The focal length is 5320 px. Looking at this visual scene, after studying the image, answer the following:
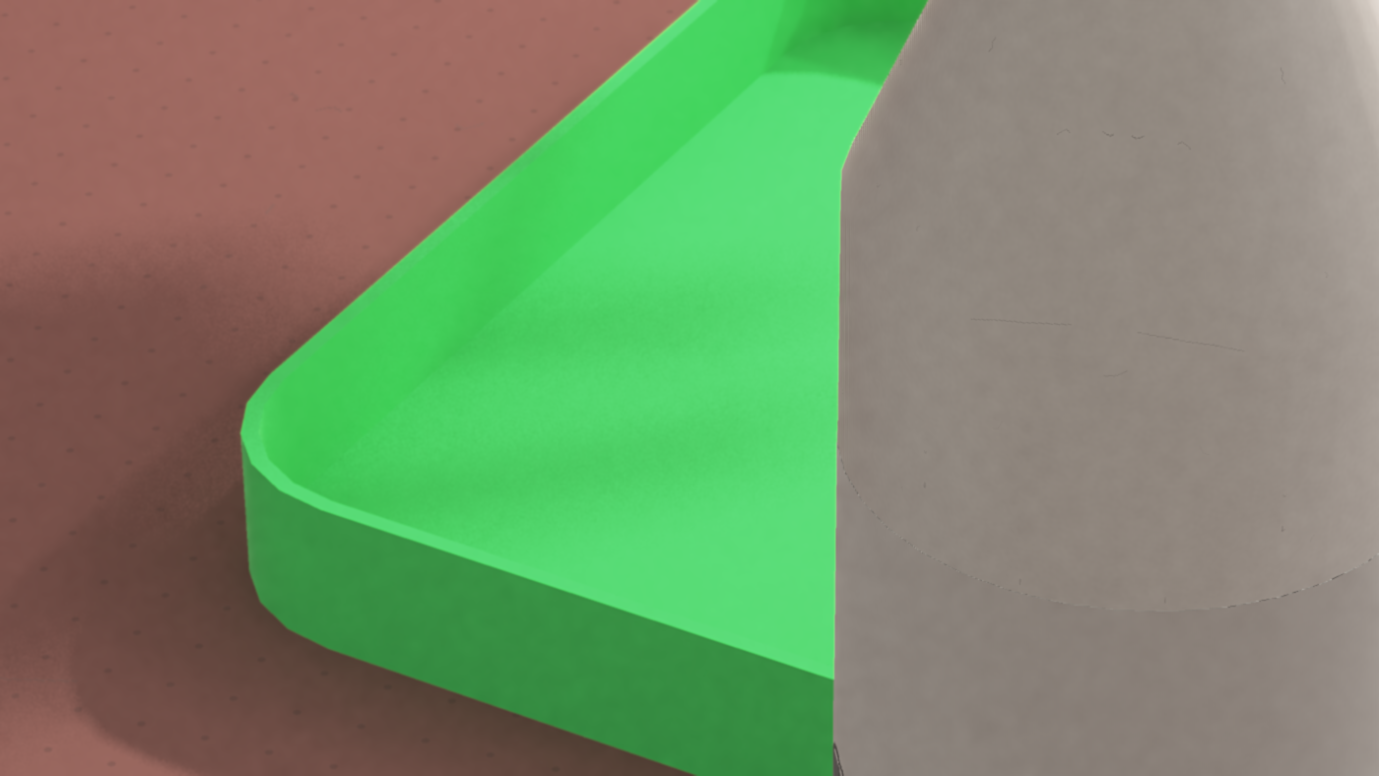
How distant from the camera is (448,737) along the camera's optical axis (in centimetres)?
86.6

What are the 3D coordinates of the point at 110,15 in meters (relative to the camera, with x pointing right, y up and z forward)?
(-0.116, 0.075, 1.065)

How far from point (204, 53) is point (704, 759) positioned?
10.01 inches

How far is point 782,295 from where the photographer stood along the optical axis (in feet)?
3.185

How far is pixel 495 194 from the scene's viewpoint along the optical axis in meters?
0.953

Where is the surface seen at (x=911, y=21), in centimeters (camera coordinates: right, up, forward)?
(4.4, 7.3, 105.5)

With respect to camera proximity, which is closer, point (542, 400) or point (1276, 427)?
point (1276, 427)

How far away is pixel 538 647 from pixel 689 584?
0.143ft

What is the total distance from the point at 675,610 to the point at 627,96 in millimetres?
135

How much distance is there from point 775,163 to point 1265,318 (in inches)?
15.56

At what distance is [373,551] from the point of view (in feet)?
2.851

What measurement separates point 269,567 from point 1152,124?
308 millimetres

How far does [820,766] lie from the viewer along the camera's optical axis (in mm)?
842

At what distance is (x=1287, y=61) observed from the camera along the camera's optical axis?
0.616 meters

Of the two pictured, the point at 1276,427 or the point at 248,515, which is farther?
the point at 248,515

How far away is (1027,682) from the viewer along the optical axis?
25.52 inches

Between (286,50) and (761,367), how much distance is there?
0.152m

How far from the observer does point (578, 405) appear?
941mm

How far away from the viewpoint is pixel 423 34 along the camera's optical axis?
105.8cm

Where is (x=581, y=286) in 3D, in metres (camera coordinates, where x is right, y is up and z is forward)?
(-0.020, 0.019, 0.974)
